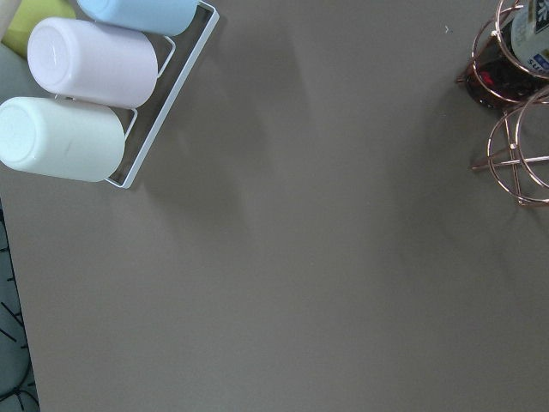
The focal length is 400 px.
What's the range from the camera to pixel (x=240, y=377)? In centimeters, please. 43.0
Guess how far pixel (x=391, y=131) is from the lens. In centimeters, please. 41.6
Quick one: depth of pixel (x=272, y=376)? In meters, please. 0.424
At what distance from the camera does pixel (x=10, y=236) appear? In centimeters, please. 48.7
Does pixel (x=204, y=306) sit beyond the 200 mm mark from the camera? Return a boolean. true
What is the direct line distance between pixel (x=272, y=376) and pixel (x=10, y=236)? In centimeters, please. 35.7
